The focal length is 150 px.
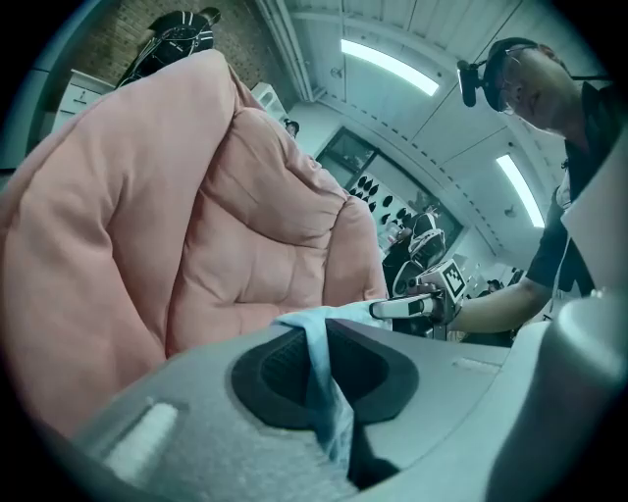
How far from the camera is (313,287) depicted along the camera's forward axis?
382 mm

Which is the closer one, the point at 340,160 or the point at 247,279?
the point at 247,279

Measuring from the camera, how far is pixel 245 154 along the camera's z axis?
0.220 m

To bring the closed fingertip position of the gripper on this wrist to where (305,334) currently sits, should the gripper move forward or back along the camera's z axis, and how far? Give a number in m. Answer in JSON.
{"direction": "back", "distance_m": 0.024}

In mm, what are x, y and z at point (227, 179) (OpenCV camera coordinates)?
(-153, -109, 213)

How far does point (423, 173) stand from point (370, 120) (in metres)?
1.522

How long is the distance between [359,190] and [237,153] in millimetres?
3136

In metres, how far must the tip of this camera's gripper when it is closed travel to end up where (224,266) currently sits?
0.201

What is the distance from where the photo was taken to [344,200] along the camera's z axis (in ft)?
1.573

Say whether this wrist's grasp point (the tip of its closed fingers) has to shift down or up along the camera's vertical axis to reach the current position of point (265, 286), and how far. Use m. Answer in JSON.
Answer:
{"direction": "down", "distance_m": 0.037}

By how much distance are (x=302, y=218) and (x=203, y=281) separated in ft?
0.787

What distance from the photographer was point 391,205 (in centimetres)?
295.7

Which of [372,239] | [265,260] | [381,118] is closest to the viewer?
[265,260]

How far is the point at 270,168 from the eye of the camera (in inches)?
10.02

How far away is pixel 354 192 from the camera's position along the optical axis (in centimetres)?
302.1

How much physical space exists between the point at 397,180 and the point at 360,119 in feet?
4.991

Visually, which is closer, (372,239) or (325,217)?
(325,217)

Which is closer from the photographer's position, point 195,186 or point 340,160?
point 195,186

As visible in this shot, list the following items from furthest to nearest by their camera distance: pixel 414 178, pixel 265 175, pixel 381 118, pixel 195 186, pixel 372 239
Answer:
pixel 414 178
pixel 381 118
pixel 372 239
pixel 265 175
pixel 195 186

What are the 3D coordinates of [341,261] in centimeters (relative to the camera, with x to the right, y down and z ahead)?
(6.9, 4.9, 43.1)

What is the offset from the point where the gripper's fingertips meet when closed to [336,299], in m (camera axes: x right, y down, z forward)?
(0.042, 0.102, 0.291)

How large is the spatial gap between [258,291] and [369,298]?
0.293 m

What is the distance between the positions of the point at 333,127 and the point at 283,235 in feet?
10.908

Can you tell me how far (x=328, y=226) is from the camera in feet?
1.411

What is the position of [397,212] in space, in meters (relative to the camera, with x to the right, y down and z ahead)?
(1.721, -0.704, 2.951)

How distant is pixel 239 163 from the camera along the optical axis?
0.715 ft

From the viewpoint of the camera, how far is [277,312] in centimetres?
32.1
